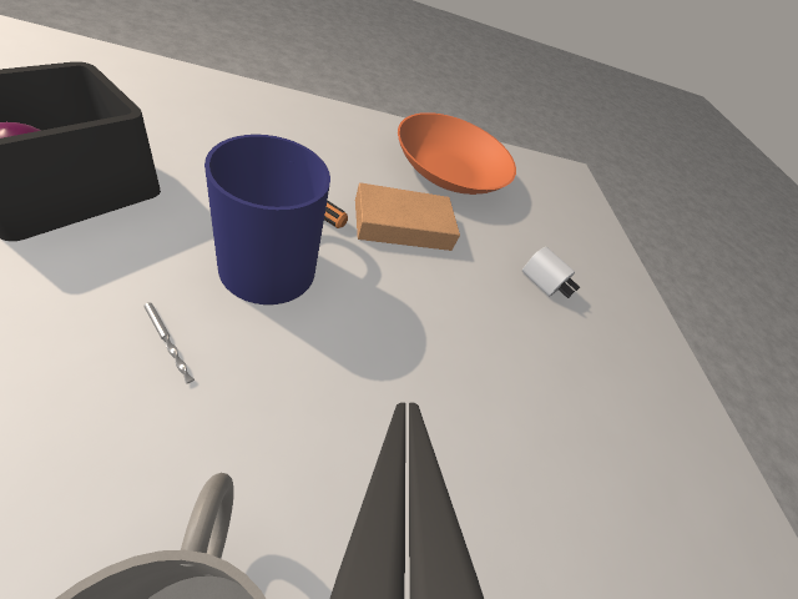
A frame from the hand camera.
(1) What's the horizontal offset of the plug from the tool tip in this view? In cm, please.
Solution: 16 right
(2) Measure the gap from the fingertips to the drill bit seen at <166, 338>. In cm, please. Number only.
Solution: 25
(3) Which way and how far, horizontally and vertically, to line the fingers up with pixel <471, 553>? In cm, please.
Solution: 5 right; 19 down
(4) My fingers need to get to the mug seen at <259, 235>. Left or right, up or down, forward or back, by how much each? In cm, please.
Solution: 10 left; 0 up; 17 forward
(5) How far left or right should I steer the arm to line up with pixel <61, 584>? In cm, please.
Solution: 18 left
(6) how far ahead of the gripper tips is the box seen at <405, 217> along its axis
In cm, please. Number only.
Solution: 32
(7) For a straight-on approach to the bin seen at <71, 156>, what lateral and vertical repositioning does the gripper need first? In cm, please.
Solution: 26 left; 5 up
